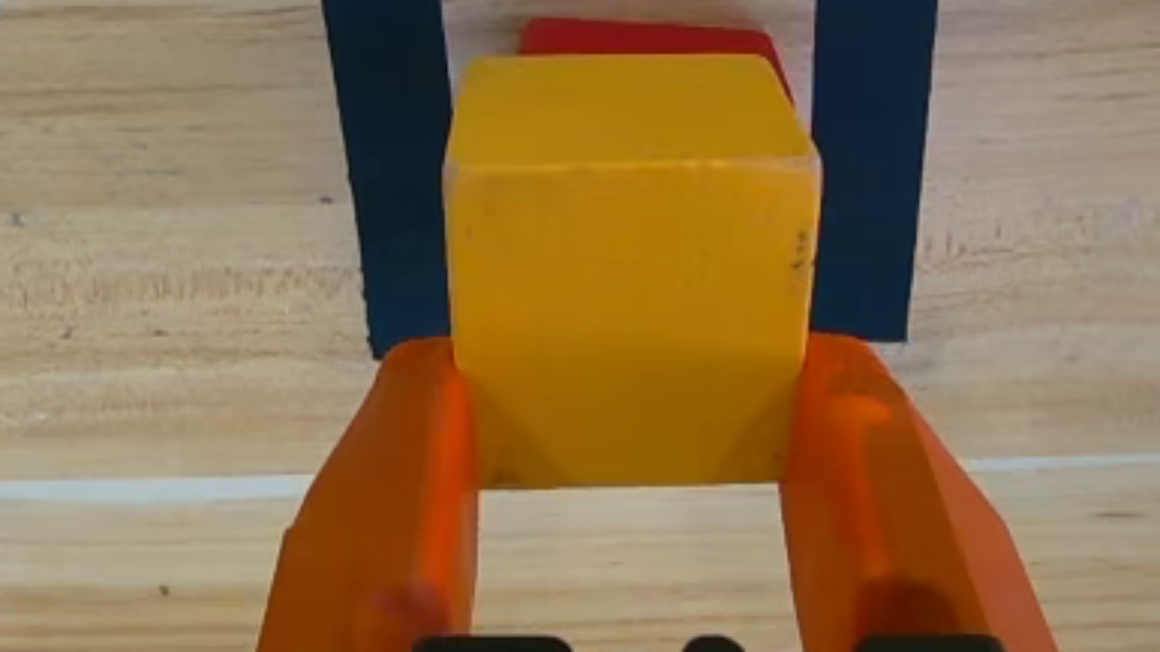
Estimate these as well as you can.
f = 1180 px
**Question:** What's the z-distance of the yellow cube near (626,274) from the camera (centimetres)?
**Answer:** 12.8 centimetres

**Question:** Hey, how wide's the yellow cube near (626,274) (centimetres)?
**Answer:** 3.9 centimetres

